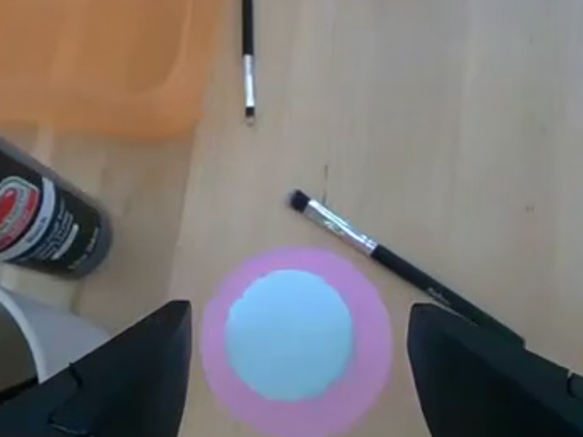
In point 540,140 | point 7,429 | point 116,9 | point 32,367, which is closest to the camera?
point 7,429

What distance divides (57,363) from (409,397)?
0.549ft

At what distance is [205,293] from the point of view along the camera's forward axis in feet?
0.91

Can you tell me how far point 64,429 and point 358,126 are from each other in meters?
0.26

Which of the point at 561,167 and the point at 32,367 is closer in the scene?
the point at 32,367

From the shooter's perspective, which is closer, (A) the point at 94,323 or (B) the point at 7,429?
(B) the point at 7,429

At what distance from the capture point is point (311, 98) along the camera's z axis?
30.1cm

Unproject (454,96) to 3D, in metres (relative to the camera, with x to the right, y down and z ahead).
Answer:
(0.086, -0.064, 0.297)

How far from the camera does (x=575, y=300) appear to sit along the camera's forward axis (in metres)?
0.27

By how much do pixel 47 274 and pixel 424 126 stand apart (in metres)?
0.21

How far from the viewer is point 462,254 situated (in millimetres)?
277

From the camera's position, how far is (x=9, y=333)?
21.0 cm

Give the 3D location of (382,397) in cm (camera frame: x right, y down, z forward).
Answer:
(4.3, 8.6, 26.2)

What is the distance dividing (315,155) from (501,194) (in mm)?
96

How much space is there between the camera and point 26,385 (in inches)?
8.86

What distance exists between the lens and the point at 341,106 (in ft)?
0.98

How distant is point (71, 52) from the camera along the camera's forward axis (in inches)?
12.38
